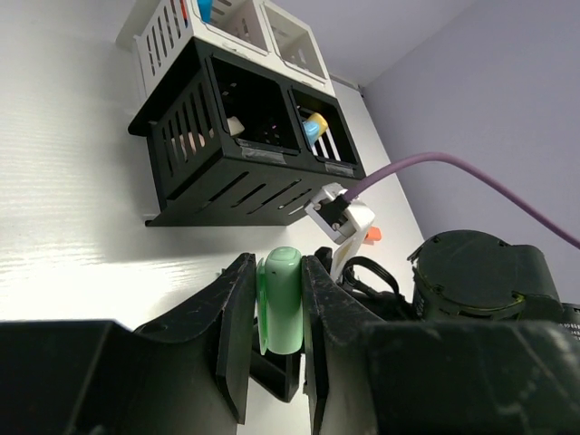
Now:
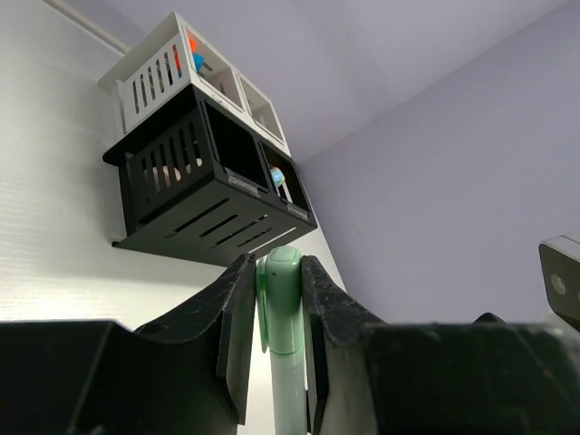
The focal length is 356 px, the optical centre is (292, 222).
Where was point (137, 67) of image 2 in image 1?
[148, 17]
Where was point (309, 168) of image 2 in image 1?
[375, 89]
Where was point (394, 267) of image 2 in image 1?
[475, 199]
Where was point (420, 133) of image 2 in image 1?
[516, 28]
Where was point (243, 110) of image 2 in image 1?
[268, 52]
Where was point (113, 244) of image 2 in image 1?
[146, 223]
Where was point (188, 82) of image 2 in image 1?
[191, 36]
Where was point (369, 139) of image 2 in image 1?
[446, 45]
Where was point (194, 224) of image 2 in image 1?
[220, 197]
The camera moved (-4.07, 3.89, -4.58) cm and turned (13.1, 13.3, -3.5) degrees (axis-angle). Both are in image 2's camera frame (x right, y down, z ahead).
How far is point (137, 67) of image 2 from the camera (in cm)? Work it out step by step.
In image 1: (148, 17)
Lens distortion: small
Corrected for the turn = (148, 17) rotated by (-13.1, -13.3, 3.5) degrees = (74, 87)
Parallax in x = 74 − 137 = -63 px
Pixels from centre = 74 − 292 = -218 px
Depth = (focal length × move right − pixels from centre × move ahead) ÷ parallax = (356 × (-4.07) − (-218) × (-4.58)) ÷ (-63) = (-1448.92 − 998.44) ÷ (-63) = -2447.36 ÷ (-63) = 38.8 cm
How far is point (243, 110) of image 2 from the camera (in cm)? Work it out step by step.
In image 1: (268, 52)
Lens distortion: small
Corrected for the turn = (268, 52) rotated by (-13.1, -13.3, 3.5) degrees = (195, 136)
Parallax in x = 195 − 243 = -48 px
Pixels from centre = 195 − 292 = -97 px
Depth = (focal length × move right − pixels from centre × move ahead) ÷ parallax = (356 × (-4.07) − (-97) × (-4.58)) ÷ (-48) = (-1448.92 − 444.26) ÷ (-48) = -1893.18 ÷ (-48) = 39.4 cm
